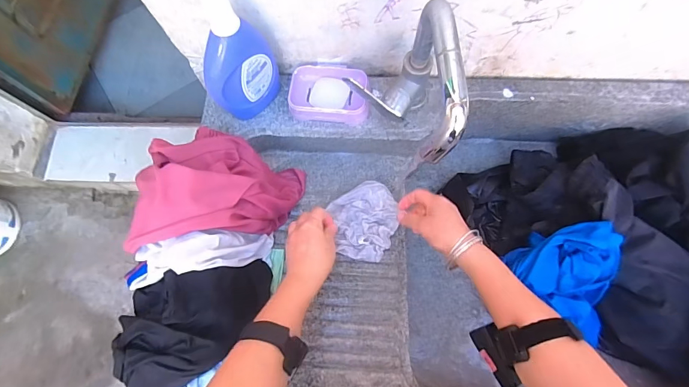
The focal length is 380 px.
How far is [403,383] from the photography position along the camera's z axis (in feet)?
1.673

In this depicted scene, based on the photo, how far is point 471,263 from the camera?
17.44 inches

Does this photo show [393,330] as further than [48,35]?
No

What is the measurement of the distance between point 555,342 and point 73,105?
5.398 feet

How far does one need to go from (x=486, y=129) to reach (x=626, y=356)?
44.4 cm

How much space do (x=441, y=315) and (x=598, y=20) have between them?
514mm

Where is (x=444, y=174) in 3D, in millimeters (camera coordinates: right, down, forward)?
(200, -40, 750)

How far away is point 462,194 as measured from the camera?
0.677 metres

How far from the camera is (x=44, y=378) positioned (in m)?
1.326

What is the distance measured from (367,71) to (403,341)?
41.9cm

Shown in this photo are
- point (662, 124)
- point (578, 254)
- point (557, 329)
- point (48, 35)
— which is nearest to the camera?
point (557, 329)

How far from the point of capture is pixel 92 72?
144.5 cm

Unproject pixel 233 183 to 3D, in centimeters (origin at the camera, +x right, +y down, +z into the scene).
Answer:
(-14.9, -1.4, 50.5)

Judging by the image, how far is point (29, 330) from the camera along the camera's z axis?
1328 millimetres

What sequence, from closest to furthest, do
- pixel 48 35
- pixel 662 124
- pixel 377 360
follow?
pixel 377 360 → pixel 662 124 → pixel 48 35

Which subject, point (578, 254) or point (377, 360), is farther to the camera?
point (578, 254)

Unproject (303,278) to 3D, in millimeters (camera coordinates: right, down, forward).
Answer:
(-51, 104, 465)

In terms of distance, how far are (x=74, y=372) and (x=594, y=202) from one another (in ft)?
5.295

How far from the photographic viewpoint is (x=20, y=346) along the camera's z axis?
1321mm

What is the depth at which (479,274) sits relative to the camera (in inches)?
17.11

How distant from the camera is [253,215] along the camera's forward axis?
1.769 feet

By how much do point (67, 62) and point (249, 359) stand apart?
145.6cm

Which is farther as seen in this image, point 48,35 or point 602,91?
point 48,35
